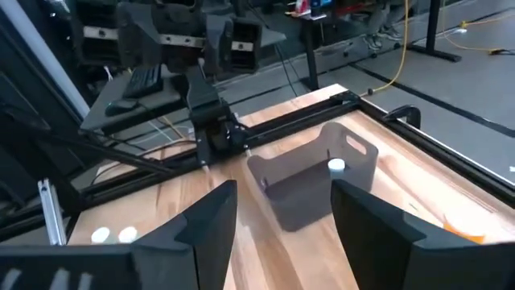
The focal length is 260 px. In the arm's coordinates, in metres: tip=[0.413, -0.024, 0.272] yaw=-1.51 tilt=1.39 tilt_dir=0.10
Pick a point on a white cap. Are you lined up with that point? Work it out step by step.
White cap: at (124, 236)
Going straight down, the gripper lands: below the picture
Error right in the picture ≈ -0.290 m
Error up in the picture ≈ 0.194 m
Picture right, in the arm's axes = (cos(yaw), sin(yaw)) = (cos(-1.51), sin(-1.51)) = (0.061, -0.998)
Picture up, in the arm's axes = (-sin(yaw), cos(yaw)) = (0.998, 0.061)
Move = error right · picture right + error up · picture up = -0.290 · (0.061, -0.998) + 0.194 · (0.998, 0.061) = (0.176, 0.301) m
Goal = tip + move = (0.413, -0.024) + (0.176, 0.301) = (0.589, 0.277) m
Distance to move = √(0.176² + 0.301²) = 0.349 m
Lined up (within 0.02 m)? 0.349 ≥ 0.02, so no
